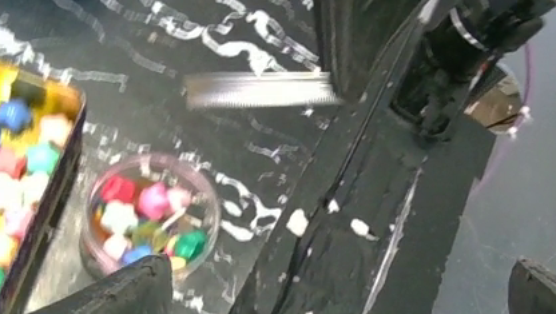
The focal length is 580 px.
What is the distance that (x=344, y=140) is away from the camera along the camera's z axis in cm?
52.1

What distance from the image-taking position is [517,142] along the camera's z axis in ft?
1.928

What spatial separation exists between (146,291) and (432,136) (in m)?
0.453

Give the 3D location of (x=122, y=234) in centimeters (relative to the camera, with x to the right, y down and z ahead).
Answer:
(-9.7, 4.9, 37.5)

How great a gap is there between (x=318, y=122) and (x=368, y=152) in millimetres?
53

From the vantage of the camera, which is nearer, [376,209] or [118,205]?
[118,205]

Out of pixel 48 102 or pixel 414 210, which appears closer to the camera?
pixel 48 102

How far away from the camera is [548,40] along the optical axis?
0.682 metres

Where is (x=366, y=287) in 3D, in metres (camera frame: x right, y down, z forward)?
(0.073, 0.106, 0.459)

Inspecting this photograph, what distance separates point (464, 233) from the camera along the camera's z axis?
51.3cm

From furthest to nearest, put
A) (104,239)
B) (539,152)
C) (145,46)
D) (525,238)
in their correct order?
1. (539,152)
2. (525,238)
3. (145,46)
4. (104,239)

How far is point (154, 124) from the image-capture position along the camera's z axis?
464 millimetres

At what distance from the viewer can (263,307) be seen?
43.2 centimetres

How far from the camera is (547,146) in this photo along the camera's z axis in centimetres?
60.0

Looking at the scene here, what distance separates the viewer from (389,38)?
24.2 centimetres

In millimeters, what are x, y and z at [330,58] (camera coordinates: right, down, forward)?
(22, -40, 235)

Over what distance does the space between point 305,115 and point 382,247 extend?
0.441 feet

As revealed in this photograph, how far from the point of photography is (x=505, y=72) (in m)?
0.626

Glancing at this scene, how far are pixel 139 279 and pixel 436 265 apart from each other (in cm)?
40.3

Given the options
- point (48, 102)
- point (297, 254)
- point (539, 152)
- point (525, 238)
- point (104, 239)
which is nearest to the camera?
point (104, 239)

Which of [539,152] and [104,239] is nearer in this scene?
[104,239]

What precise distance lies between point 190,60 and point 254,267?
7.23 inches

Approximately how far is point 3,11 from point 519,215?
1.569 feet
